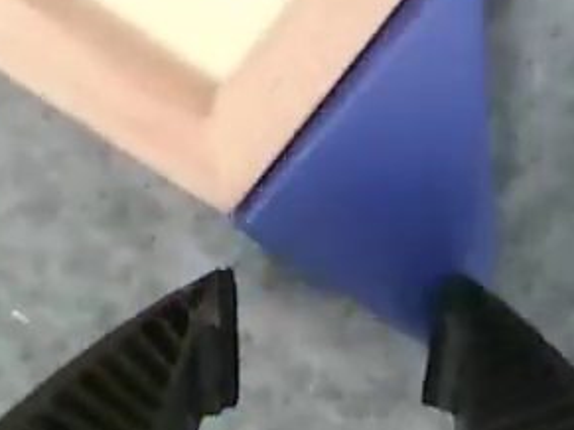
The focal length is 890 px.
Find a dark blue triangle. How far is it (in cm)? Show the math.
Position in the image: (393, 178)
Opposite edges: (346, 75), (494, 193)
Span in the image = sqrt((494 - 346)^2 + (193 - 75)^2) = 189 px
Real span ≈ 2.4 cm
Distance = focal length * real span / span in the image = 890 * 2.4 / 189 = 11.3 cm
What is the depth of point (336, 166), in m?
0.11
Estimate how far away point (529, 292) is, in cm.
13.1
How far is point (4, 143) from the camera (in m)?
0.12
